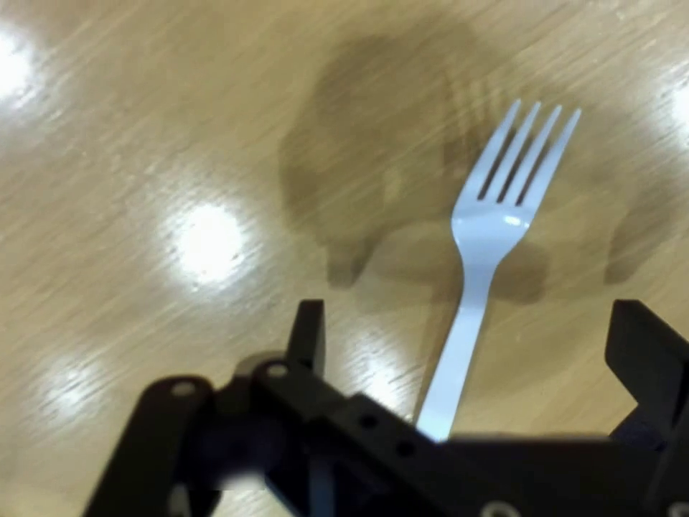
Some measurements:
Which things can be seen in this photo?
A white fork, black gripper parts and a shiny tan wood-look surface are in view.
In this picture, how far from the camera is the spot at (626, 403)? Give it in mm.
198
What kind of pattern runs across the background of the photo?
Diagonal wood-grain streaks
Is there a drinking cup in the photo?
No, there is no drinking cup in the photo.
Which object lies further away from the lens, the spot at (265, 26) or the fork at (474, 286)?
fork at (474, 286)
What is the direct line distance between the fork at (474, 286) and the spot at (626, 403)? Give it in mm.
83
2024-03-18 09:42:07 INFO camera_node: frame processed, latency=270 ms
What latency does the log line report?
The log line reports a latency of 270 ms.
Estimate the camera's range to the spot at (125, 220). Give it in mm.
167
